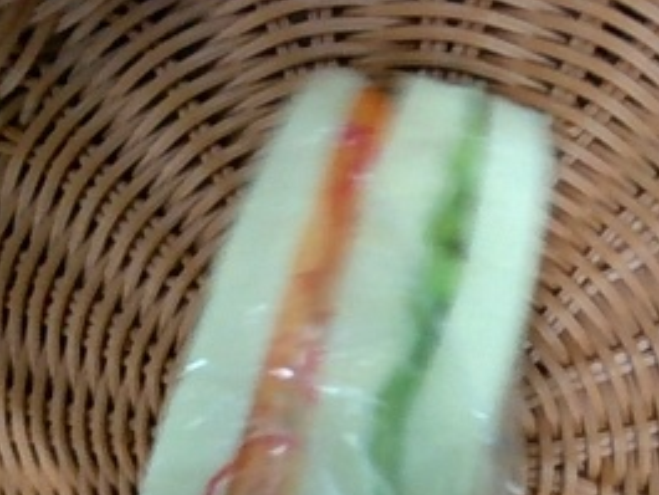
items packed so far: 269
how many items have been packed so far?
269 items have been packed so far.
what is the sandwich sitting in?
the sandwich is in a woven basket.
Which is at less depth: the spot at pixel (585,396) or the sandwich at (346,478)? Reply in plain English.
Of the spot at pixel (585,396) and the sandwich at (346,478), the camera is closer to the sandwich at (346,478).
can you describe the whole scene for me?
a wrapped sandwich with white bread lies in a brown woven basket. it has one orange-red layer of filling and one green layer. the picture is a bit blurry and the wrapper looks clear and shiny.
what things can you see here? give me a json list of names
["sandwich", "basket"]
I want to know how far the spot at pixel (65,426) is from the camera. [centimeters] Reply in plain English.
Looking through the camera, the spot at pixel (65,426) is about 22.3 centimetres away.
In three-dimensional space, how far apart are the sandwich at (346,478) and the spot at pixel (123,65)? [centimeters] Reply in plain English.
Between the sandwich at (346,478) and the spot at pixel (123,65), the distance is 11.0 centimetres.
